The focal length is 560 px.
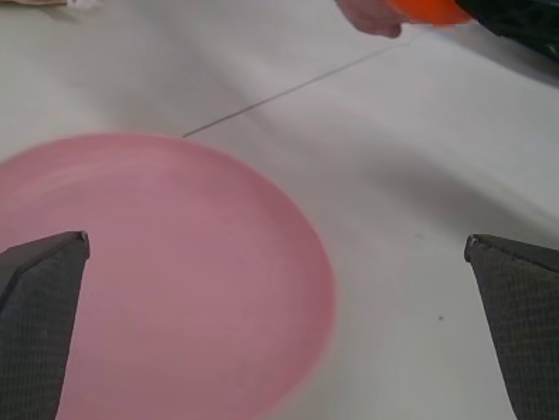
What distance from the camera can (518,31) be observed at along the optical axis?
0.263m

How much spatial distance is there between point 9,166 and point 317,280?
17.2 cm

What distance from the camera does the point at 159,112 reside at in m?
0.395

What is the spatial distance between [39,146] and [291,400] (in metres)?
0.188

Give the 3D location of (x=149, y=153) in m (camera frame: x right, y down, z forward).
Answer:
(-0.079, -0.034, 0.333)

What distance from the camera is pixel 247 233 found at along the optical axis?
1.056ft

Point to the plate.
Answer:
(129, 277)

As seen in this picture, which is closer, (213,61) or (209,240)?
(209,240)

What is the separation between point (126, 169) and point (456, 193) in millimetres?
248

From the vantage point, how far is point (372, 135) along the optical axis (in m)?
0.458

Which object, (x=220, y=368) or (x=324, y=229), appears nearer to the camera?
(x=220, y=368)

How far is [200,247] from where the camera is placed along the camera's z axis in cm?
31.7

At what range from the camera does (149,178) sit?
0.333 meters

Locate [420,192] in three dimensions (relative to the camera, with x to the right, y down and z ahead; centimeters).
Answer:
(10.3, -1.3, 42.3)

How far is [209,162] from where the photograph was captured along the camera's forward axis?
0.336 metres

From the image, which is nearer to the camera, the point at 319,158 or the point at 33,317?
the point at 33,317

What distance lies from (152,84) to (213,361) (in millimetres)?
239

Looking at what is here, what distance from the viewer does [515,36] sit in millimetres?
265
